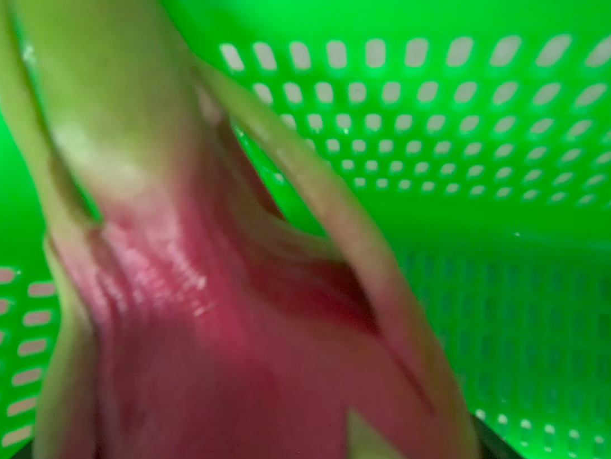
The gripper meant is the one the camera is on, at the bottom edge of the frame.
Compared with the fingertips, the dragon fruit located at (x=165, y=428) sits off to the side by 17 mm to the left.
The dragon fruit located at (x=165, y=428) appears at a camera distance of 61 mm.
